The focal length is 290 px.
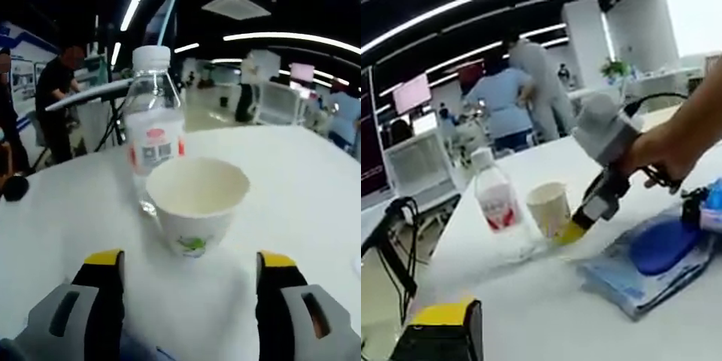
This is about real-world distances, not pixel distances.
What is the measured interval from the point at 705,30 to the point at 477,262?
4.140 meters

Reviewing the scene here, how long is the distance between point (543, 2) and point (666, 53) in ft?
8.883

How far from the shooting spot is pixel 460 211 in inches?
30.57

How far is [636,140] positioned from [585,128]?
0.064 meters

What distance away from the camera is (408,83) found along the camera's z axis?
3202 mm

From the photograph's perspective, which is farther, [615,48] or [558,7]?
[615,48]

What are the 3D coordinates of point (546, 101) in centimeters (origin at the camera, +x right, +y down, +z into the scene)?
(2.7, -75.5, 275.5)

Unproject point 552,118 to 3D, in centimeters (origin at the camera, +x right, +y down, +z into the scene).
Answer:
(10.2, -60.7, 282.2)

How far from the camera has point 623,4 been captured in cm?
537.3

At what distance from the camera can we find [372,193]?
19.11 inches

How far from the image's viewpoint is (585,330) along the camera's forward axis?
0.279m

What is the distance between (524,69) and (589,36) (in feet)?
11.635

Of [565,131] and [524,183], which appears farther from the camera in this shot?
[565,131]

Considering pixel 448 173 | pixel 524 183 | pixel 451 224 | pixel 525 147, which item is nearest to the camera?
pixel 451 224

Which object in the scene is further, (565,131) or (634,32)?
(634,32)

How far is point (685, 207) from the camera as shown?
37.5 centimetres

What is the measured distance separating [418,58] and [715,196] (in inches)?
265.91

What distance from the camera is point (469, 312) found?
10.7cm

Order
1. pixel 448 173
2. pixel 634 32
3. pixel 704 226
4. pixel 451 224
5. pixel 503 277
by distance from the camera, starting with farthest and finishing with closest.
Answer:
pixel 634 32
pixel 448 173
pixel 451 224
pixel 503 277
pixel 704 226

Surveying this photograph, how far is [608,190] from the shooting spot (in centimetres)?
34.2

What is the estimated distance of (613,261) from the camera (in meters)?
0.355

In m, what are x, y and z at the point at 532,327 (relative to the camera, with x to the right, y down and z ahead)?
(-0.019, 0.168, 0.311)

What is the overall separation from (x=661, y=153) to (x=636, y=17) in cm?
593.5
